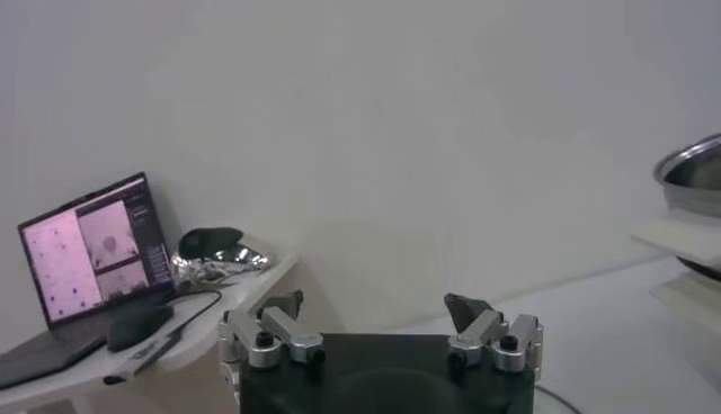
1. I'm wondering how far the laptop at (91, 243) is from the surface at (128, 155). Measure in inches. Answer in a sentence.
The estimated distance from the laptop at (91, 243) to the surface at (128, 155) is 8.3 inches.
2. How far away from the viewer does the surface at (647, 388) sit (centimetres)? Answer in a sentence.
The surface at (647, 388) is at a depth of 38.9 centimetres.
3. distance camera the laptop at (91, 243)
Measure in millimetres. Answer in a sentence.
In this image, the depth of the laptop at (91, 243) is roughly 793 millimetres.
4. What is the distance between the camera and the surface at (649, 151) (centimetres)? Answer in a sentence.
Measured from the camera, the surface at (649, 151) is 58.9 centimetres away.
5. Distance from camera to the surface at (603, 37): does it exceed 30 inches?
nope
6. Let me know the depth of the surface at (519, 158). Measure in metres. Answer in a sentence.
Seen from the camera, the surface at (519, 158) lies at a depth of 0.627 metres.
